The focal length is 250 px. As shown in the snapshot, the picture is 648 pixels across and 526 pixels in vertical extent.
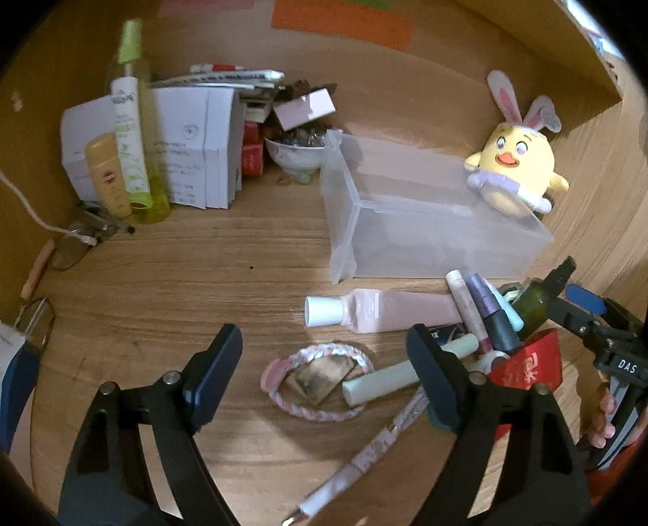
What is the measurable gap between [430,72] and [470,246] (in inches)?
12.59

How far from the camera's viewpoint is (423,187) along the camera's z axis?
1.054ft

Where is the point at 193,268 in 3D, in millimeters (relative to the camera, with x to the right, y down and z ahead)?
(-112, 6, 193)

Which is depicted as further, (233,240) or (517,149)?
(517,149)

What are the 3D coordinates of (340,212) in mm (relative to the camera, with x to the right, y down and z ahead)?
(13, -38, 189)

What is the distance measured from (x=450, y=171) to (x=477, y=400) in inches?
12.83

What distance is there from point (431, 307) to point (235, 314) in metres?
0.154

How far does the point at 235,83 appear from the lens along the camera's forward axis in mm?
184

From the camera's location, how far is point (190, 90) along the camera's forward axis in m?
0.160

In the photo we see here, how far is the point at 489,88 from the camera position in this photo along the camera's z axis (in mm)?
304

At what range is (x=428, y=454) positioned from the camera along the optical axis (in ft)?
0.367

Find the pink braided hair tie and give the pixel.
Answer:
(318, 382)

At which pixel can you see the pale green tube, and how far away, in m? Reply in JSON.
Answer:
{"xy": [401, 374], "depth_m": 0.134}

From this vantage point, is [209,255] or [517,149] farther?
[517,149]

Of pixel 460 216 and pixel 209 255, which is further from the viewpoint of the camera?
pixel 209 255

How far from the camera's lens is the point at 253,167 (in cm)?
28.2

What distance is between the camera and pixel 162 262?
191 mm

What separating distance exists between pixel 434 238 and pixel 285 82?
305 millimetres

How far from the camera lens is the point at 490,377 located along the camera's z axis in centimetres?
11.3
